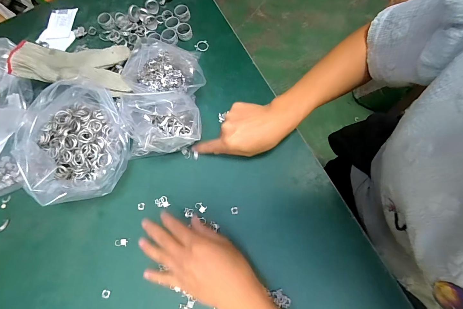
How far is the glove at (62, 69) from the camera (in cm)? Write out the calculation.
Endpoints: (8, 54), (126, 60)
True size ≈ 20.7 cm
Size in pixels = √((126 - 8)² + (60 - 54)²) = 118 px
Focal length ≈ 250 px
Distance from the camera = focal length × true size / size in pixels = 250 × 20.7 / 118 = 43.9 cm
